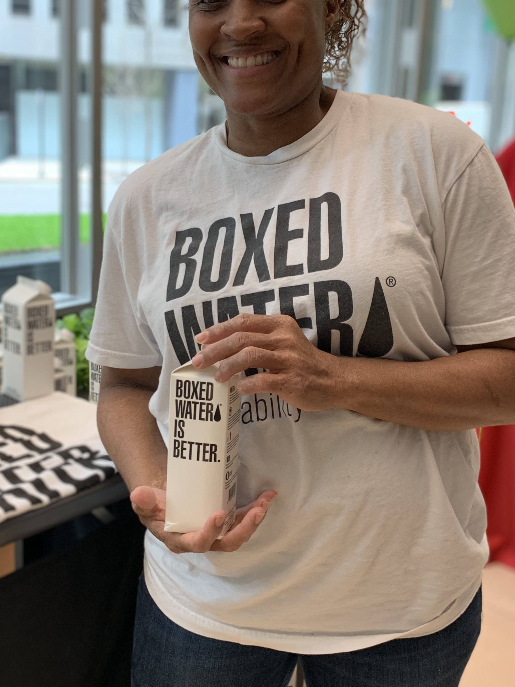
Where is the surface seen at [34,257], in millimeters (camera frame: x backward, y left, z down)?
(-3985, 1102, -423)

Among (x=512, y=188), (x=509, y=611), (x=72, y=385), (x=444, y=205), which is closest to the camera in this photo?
(x=444, y=205)

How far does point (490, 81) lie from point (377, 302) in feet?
19.4

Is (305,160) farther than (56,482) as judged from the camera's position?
No

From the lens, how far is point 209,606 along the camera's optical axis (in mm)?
1012

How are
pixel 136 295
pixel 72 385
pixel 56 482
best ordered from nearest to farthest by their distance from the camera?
1. pixel 136 295
2. pixel 56 482
3. pixel 72 385

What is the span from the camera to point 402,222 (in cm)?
89

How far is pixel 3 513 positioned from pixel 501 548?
222 cm

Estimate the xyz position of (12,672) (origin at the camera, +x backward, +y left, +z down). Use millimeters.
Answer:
(-1161, 350, 468)

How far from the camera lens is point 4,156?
3980mm

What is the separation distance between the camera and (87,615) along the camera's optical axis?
1260 mm

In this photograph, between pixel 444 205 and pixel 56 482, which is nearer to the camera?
pixel 444 205

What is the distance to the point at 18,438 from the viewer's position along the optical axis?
4.70 ft

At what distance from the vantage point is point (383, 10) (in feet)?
17.8

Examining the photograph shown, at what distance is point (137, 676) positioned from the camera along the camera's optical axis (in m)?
1.12

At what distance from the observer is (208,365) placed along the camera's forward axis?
85 centimetres

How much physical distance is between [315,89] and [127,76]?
3486 millimetres

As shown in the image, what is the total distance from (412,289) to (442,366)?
0.09 m

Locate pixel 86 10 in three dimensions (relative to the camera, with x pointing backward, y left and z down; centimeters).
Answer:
(-382, 82, -158)

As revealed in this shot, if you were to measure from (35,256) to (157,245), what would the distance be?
3.16 m

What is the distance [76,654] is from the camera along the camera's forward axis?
1.26 m

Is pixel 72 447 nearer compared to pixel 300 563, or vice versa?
pixel 300 563

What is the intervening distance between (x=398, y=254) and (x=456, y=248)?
70 millimetres
